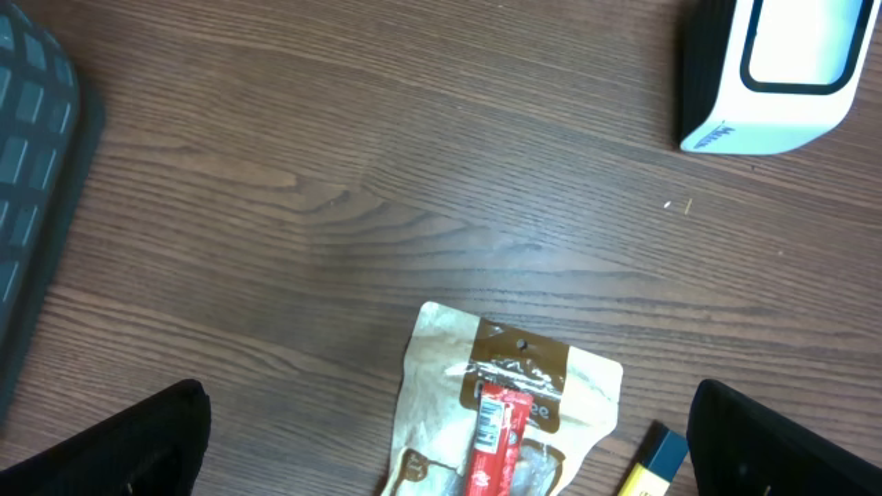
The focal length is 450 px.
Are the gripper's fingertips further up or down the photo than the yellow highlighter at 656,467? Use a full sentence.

The gripper's fingertips are further up in the photo.

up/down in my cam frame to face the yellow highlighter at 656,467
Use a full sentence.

Judging by the wrist camera, the tool tip reaches alignment with the yellow highlighter at 656,467 by moving down.

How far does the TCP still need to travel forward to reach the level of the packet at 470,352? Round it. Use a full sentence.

Projected onto the approach axis, the distance from the fingertips to the packet at 470,352 comes to 18 centimetres.

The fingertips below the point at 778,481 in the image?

No.

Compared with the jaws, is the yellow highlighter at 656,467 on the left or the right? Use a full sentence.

Measured against the claw, the yellow highlighter at 656,467 lies right.

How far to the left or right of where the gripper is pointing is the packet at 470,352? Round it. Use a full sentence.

Lining my fingers up with the packet at 470,352 takes a sideways move of 2 centimetres right.

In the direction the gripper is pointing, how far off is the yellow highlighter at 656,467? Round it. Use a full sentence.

For the fingertips to be even with the yellow highlighter at 656,467, the arm must advance 14 centimetres.

